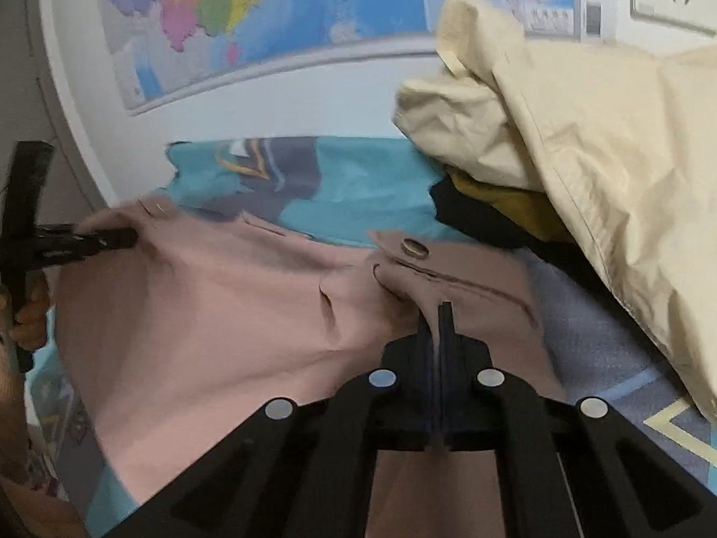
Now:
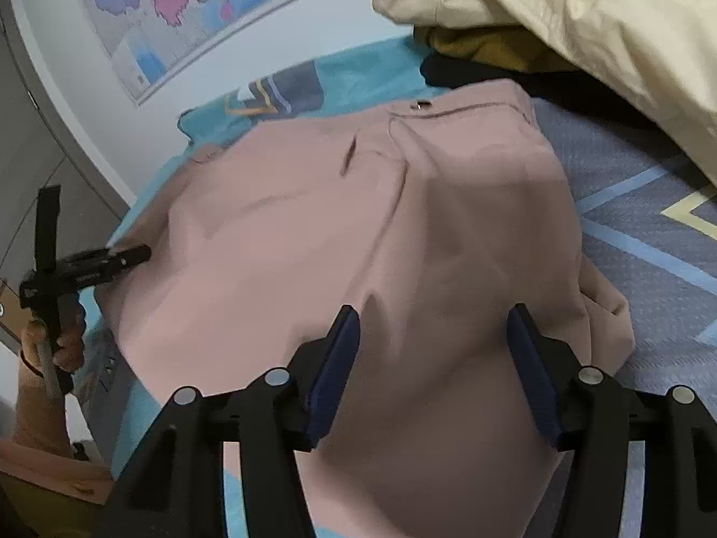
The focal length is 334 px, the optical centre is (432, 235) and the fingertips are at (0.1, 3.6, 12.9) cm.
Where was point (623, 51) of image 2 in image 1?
[665, 312]
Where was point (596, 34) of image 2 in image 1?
[645, 290]
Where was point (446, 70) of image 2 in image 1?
[459, 207]
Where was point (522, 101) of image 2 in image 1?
[530, 290]
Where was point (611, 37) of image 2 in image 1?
[659, 298]
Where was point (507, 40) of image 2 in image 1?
[535, 205]
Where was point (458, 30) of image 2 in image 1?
[485, 183]
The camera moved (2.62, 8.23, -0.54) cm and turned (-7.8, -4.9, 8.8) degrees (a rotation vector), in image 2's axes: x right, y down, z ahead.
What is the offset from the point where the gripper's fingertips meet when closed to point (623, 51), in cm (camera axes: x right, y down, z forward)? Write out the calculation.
Match in image 1: (665, 312)
Lens distortion: too large to triangulate
Depth ~ 11.3 cm
Right of the camera ~ 8.4 cm
Down from the camera ~ -8.2 cm
Offset = (right, down, depth) - fingertips = (8.4, -8.2, 11.3) - (0.1, 3.6, 12.9) = (8.3, -11.8, -1.6) cm
Between the fingers? no
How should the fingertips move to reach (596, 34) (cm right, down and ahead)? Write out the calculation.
Match in image 1: (645, 290)
Lens distortion: too large to triangulate
Depth ~ 11.7 cm
Right of the camera ~ 7.4 cm
Down from the camera ~ -9.1 cm
Offset = (right, down, depth) - fingertips = (7.4, -9.1, 11.7) - (0.1, 3.6, 12.9) = (7.3, -12.7, -1.2) cm
Between the fingers? no
